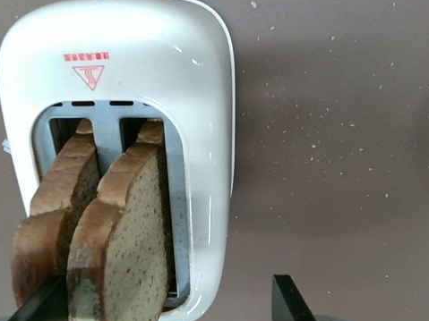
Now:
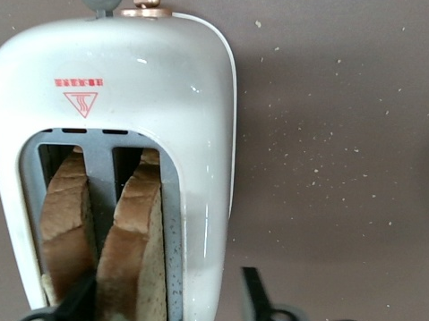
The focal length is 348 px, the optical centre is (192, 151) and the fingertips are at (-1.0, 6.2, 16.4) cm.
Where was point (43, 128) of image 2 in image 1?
[53, 102]
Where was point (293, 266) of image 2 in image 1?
[294, 241]
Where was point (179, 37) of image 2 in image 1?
[177, 12]
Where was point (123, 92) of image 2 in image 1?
[128, 64]
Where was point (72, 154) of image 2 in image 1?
[81, 128]
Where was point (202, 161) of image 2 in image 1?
[204, 128]
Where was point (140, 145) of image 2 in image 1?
[145, 115]
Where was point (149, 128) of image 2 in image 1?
[153, 98]
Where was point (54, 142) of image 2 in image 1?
[64, 116]
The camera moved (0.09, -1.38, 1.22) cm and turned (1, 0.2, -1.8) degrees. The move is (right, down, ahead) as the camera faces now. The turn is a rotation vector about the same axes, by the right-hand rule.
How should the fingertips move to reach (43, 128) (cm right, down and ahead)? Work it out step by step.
In image 1: (53, 102)
Lens distortion: small
Corrected for the turn = (53, 102) rotated by (-1, -0.2, 1.8) degrees = (53, 104)
Disparity in y = 104 - 128 = -24 px
Pixels from centre = 104 - 151 = -47 px
Depth = (focal length · move down - pixels from centre · move ahead) / disparity = (348 · (-1.38) - (-47) · 1.22) / (-24) = (-480.24 - (-57.34)) / (-24) = -422.9 / (-24) = 17.6 cm
Right of the camera = (x - centre x) · depth / focal length = (43 - 192) · 17.6 / 348 = -7.5 cm
Down from the camera = (y - centre y) · depth / focal length = (128 - 151) · 17.6 / 348 = -1.2 cm
From the fingertips = (right, down, depth) - fingertips = (-7.5, -1.2, 17.6) - (-1.0, 6.2, 16.4) = (-6.5, -7.4, 1.2) cm
Is that point where the fingertips would close? no
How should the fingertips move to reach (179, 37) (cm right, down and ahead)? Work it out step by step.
In image 1: (177, 12)
Lens distortion: small
Corrected for the turn = (177, 12) rotated by (-1, -0.2, 1.8) degrees = (180, 19)
Disparity in y = 19 - 37 = -18 px
Pixels from centre = 19 - 151 = -132 px
Depth = (focal length · move down - pixels from centre · move ahead) / disparity = (348 · (-1.38) - (-132) · 1.22) / (-18) = (-480.24 - (-161.04)) / (-18) = -319.2 / (-18) = 17.7 cm
Right of the camera = (x - centre x) · depth / focal length = (179 - 192) · 17.7 / 348 = -0.7 cm
Down from the camera = (y - centre y) · depth / focal length = (37 - 151) · 17.7 / 348 = -5.8 cm
From the fingertips = (right, down, depth) - fingertips = (-0.7, -5.8, 17.7) - (-1.0, 6.2, 16.4) = (0.3, -12.0, 1.3) cm
Is that point where the fingertips would close? no
